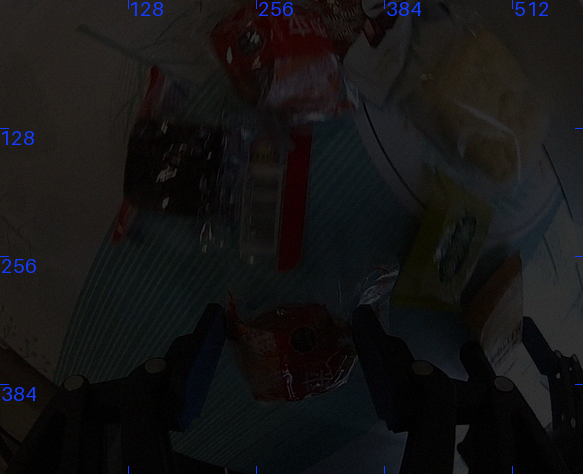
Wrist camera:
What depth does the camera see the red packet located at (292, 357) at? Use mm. Estimated at 109 mm.
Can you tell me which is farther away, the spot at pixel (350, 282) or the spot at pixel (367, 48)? That's the spot at pixel (350, 282).
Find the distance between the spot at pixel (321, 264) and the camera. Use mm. I'd estimate 129 mm.
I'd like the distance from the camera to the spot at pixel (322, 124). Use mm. 112 mm.
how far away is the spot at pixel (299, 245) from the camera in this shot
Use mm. 125 mm.
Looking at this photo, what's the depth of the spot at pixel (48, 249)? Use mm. Roughly 110 mm from the viewpoint.
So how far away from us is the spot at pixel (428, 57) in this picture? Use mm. It's about 102 mm away.
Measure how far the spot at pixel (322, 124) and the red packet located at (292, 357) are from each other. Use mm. About 95 mm, straight-line.
